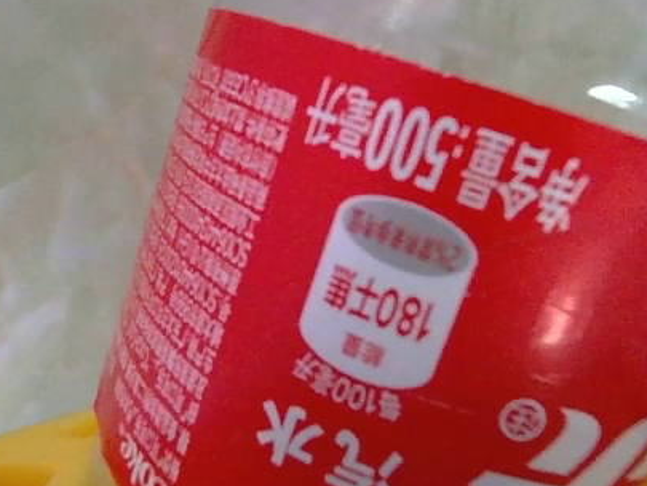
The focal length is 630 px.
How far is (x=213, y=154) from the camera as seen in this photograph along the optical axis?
62mm

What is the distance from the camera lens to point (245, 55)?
0.06 meters

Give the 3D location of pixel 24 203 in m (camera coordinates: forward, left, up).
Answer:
(0.144, 0.069, 0.009)

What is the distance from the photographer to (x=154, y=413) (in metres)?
0.06

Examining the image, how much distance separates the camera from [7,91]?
140mm

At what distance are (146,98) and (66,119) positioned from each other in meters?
0.02

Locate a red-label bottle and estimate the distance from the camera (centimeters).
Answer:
(443, 339), 5.2 centimeters

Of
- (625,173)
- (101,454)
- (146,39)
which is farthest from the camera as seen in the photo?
(146,39)

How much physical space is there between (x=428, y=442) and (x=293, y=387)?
1.2 centimetres

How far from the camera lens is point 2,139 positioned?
14.2 centimetres

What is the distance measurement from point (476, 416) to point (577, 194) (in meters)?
0.02

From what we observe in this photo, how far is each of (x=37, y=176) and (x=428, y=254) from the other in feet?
0.39

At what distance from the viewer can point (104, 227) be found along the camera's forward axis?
0.467 feet

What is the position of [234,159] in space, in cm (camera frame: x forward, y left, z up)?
(5.9, 0.9, 0.8)

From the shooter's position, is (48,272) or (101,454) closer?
(101,454)

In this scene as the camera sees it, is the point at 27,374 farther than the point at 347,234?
Yes

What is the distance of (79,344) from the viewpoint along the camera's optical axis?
148mm

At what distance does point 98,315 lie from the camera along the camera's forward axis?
0.15m
